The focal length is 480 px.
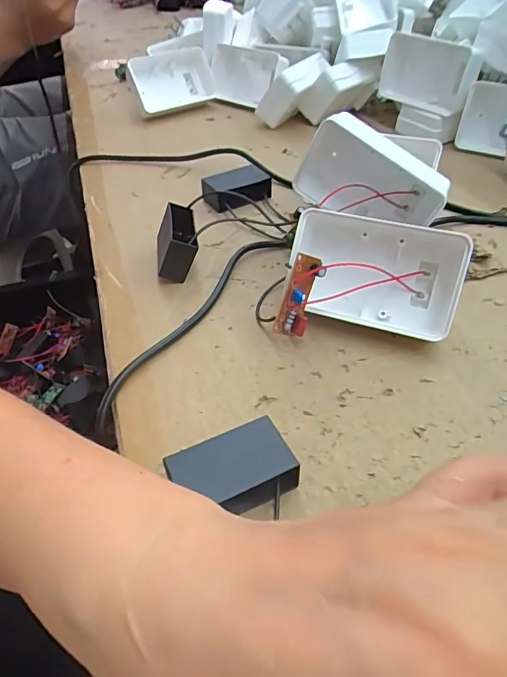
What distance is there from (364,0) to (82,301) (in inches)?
21.72

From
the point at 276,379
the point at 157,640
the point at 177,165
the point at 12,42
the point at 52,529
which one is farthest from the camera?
the point at 12,42

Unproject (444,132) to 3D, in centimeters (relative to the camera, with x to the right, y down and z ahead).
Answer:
(18.0, -19.3, 44.8)

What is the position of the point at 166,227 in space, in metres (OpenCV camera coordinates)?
(-0.059, -0.075, 0.320)

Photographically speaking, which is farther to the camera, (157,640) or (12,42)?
(12,42)

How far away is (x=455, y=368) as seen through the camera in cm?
24.9

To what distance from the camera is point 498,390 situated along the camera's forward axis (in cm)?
23.7

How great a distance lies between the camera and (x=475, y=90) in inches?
16.45

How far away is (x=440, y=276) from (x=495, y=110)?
260 millimetres

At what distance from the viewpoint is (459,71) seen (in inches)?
16.58

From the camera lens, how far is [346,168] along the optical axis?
31.8 centimetres

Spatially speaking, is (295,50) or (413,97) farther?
(295,50)

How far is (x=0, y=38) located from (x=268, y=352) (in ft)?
2.293

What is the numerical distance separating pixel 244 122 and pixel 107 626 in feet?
1.666

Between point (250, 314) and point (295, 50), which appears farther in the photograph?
point (295, 50)

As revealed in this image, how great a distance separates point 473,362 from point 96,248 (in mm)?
258

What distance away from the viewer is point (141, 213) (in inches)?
14.65

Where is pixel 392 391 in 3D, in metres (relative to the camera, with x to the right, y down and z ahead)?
(0.069, 0.026, 0.237)

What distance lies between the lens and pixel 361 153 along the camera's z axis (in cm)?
30.0

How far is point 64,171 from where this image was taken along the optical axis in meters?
0.804

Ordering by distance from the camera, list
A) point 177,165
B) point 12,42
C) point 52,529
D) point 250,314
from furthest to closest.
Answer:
point 12,42 > point 177,165 > point 250,314 > point 52,529

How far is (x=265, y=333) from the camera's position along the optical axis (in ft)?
0.889

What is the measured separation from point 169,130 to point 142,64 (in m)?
0.087
